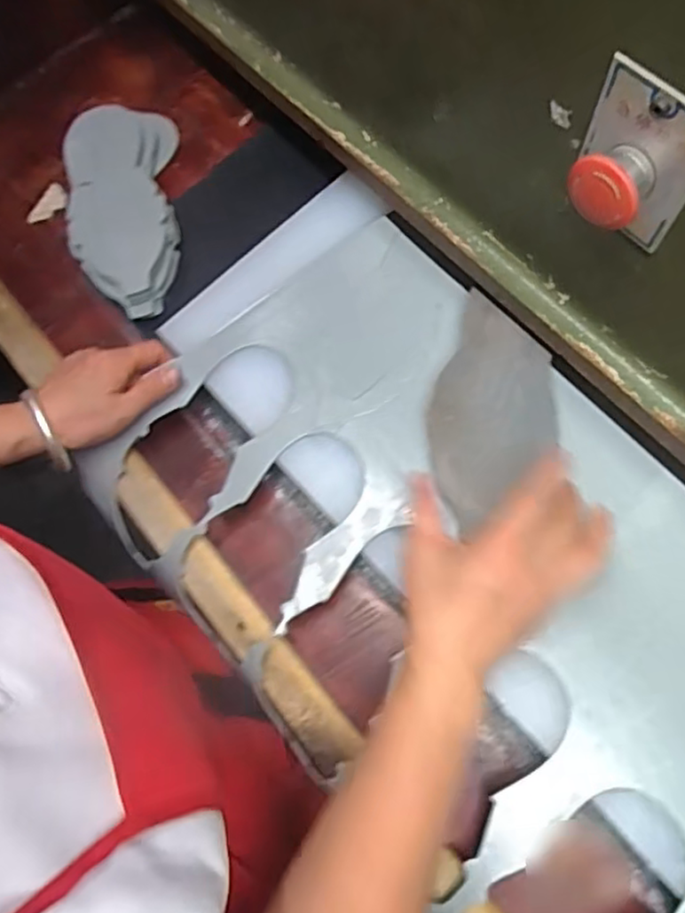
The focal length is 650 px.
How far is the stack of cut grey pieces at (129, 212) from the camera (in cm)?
59.0
